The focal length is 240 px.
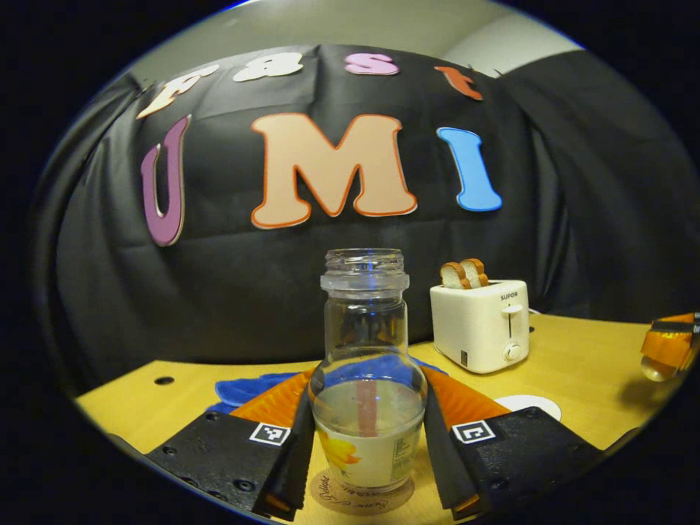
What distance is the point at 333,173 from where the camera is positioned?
1.523 ft

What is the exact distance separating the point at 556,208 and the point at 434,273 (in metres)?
0.41

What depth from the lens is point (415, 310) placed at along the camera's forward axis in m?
0.49

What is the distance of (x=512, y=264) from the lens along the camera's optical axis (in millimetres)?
480

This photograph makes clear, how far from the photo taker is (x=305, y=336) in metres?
0.45

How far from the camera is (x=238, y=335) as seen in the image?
0.43 m

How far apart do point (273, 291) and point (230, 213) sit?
206 mm

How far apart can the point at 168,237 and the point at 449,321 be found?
1.962 feet

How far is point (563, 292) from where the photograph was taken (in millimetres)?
427

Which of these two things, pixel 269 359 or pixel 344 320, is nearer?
pixel 344 320

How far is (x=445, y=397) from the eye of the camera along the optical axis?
0.299ft

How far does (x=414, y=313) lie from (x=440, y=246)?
18.3 cm

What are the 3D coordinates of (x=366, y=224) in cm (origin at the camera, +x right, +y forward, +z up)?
(3.4, 47.9, 8.9)

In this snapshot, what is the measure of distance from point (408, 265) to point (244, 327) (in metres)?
0.38

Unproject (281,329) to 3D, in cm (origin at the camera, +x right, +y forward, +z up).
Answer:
(-14.1, 44.4, -15.5)

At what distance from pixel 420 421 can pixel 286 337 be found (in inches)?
15.86

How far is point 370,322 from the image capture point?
0.10 meters

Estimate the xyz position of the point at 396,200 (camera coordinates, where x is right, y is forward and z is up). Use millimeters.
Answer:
(100, 488, 156)

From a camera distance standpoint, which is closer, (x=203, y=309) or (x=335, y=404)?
(x=335, y=404)

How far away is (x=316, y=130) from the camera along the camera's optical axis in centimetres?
46.2

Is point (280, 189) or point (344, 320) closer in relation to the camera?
point (344, 320)
